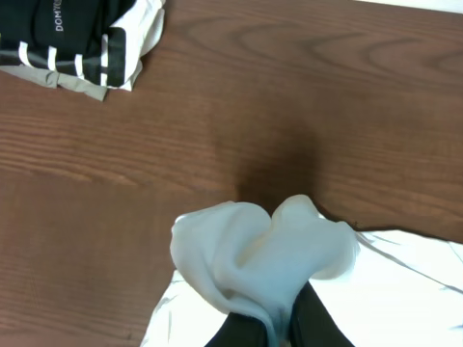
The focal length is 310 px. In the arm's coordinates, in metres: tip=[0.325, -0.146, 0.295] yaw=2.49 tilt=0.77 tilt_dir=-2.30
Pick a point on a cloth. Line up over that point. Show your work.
Cloth: pixel (427, 289)
Going straight down, the gripper lands at: (276, 284)
Gap right in the picture ≈ 0.204 m
Gap up in the picture ≈ -0.015 m
Picture right, in the arm's axes = (cos(yaw), sin(yaw)) = (cos(2.49), sin(2.49)) = (-0.795, 0.606)
Picture up, in the arm's axes = (-sin(yaw), cos(yaw)) = (-0.606, -0.795)
Move = gap right × picture right + gap up × picture up = 0.204 × (-0.795, 0.606) + (-0.015) × (-0.606, -0.795) = (-0.153, 0.136) m
Target = tip + move = (0.325, -0.146) + (-0.153, 0.136) = (0.172, -0.010) m
Distance to move = √((-0.153)² + 0.136²) = 0.205 m
Lined up already (within 0.02 m)? 0.205 ≥ 0.02, so no
